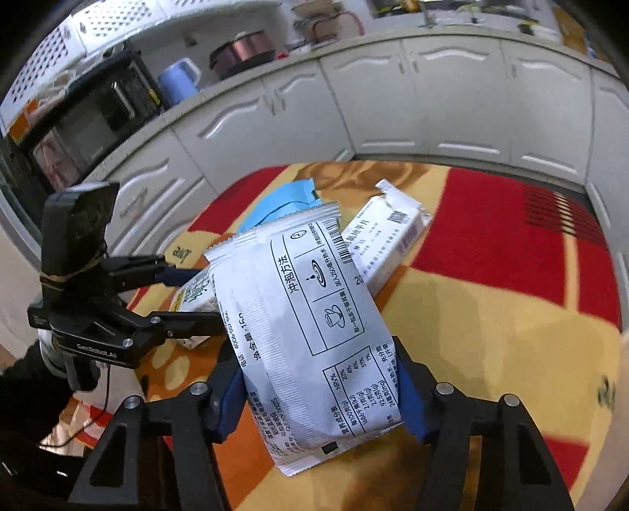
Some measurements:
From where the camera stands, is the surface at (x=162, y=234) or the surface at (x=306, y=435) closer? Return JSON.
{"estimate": "surface at (x=306, y=435)"}
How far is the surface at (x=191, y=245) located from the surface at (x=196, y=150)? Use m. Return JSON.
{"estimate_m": 0.496}
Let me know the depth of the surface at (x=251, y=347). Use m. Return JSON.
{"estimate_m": 0.095}
